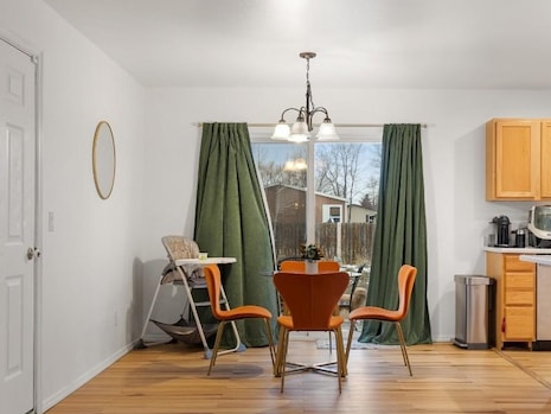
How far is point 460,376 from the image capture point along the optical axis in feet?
15.9

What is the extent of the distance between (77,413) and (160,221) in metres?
2.78

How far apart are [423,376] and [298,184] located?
2.54m

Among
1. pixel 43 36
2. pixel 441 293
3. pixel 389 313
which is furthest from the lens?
pixel 441 293

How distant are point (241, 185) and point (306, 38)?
6.50ft

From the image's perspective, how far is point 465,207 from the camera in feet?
21.0

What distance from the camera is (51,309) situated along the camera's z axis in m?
4.17

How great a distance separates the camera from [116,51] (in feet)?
17.2

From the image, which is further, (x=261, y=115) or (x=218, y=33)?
(x=261, y=115)

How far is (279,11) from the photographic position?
4.18 meters

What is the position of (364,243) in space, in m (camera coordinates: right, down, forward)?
(0.91, 0.38, 6.62)

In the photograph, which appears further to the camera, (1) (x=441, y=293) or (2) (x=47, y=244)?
(1) (x=441, y=293)

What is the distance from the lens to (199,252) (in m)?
6.32

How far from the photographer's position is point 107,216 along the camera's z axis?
5.38m

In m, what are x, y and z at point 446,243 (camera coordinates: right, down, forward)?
(1.71, 0.37, 6.40)

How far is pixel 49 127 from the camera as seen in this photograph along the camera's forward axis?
417cm

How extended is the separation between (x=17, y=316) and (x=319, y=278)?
6.11ft

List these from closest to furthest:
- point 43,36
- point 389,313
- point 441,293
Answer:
point 43,36, point 389,313, point 441,293

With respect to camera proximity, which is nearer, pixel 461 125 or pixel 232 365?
pixel 232 365

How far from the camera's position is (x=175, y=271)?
5891 mm

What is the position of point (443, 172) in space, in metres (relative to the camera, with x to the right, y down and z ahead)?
(1.68, -0.34, 6.43)

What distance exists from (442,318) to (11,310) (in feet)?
13.8

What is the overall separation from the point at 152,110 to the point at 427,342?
354 centimetres
